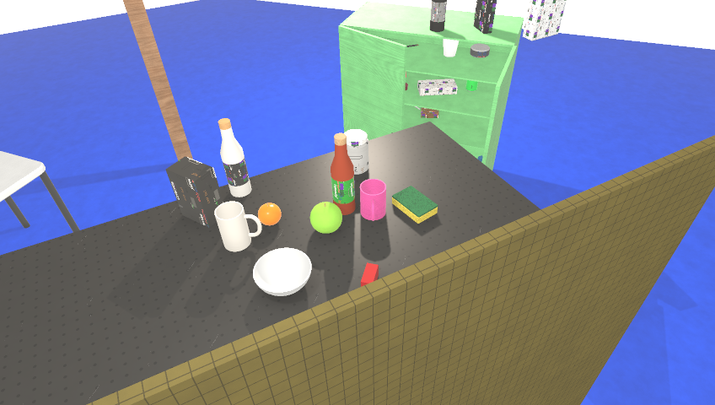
Q: Find the depth of the jar at pixel (357, 149). [inches]
A: 51.7 inches.
Q: The mug at pixel (236, 226) — depth in inches?
A: 43.4 inches.
Q: Estimate how far from the lens the box at pixel (196, 190) is. [inches]
A: 44.8 inches.
Q: What is the depth value of the bottle at pixel (342, 176) in inches?
A: 45.6 inches.
Q: The box at pixel (196, 190) to the bottle at pixel (342, 176), how far in inches?
A: 14.3 inches.
Q: Please determine how far apart the jar at pixel (357, 149) and the mug at pixel (236, 226) are. [inches]
A: 16.3 inches.
